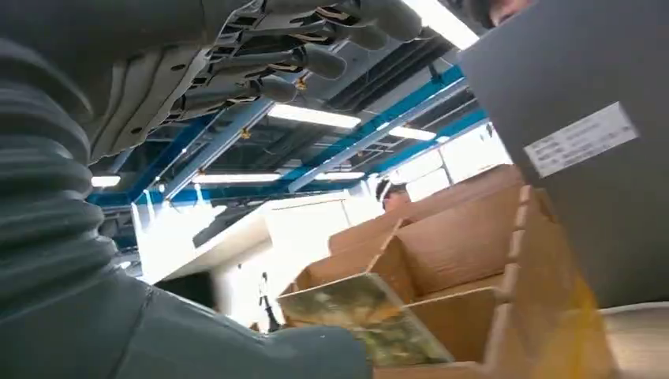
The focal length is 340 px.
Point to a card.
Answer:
(363,316)

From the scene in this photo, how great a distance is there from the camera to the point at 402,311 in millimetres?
108
